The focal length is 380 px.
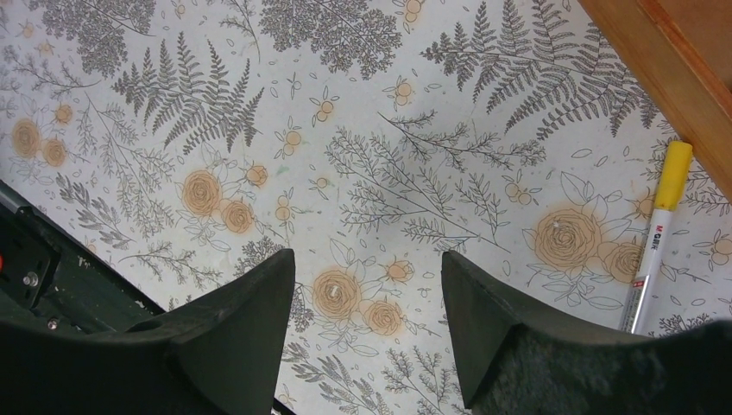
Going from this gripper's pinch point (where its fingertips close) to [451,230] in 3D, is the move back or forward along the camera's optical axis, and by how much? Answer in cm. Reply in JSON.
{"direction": "forward", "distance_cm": 12.1}

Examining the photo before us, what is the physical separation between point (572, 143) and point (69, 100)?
44.3cm

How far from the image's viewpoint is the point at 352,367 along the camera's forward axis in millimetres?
295

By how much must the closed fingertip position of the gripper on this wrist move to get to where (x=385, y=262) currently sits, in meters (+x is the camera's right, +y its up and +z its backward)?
(0.013, -0.021, -0.135)

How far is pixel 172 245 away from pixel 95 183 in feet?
0.343

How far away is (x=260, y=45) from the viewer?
30.3 cm

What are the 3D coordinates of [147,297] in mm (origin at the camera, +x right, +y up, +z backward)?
(-209, -81, -350)

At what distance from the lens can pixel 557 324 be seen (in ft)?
0.245

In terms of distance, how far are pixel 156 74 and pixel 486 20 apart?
280 mm

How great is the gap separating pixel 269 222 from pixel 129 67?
198 mm

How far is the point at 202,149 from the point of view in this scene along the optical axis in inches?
12.67

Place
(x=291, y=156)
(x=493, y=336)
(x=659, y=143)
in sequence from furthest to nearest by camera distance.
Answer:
1. (x=291, y=156)
2. (x=659, y=143)
3. (x=493, y=336)

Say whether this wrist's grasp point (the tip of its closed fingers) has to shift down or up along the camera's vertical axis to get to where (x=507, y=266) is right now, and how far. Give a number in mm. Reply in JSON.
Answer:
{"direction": "down", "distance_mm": 21}

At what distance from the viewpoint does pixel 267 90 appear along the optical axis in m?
0.303

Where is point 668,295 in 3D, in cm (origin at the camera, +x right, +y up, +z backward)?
(19.2, -5.3, -23.7)

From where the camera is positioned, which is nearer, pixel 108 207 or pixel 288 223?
pixel 288 223

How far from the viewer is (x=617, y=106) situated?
0.240 meters

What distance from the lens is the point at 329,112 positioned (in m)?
0.290

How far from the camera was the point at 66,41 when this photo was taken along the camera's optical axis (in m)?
0.355

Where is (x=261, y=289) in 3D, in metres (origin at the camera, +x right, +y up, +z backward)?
(-0.030, -0.022, -0.105)

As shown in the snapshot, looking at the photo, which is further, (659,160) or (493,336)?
(659,160)

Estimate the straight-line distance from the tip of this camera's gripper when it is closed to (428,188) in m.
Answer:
0.136

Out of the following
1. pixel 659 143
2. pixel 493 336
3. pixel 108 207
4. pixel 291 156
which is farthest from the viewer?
pixel 108 207

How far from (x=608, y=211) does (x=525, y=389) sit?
0.719ft

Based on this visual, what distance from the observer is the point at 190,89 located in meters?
0.322

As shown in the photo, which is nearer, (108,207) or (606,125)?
(606,125)

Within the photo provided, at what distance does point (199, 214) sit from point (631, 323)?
1.104ft
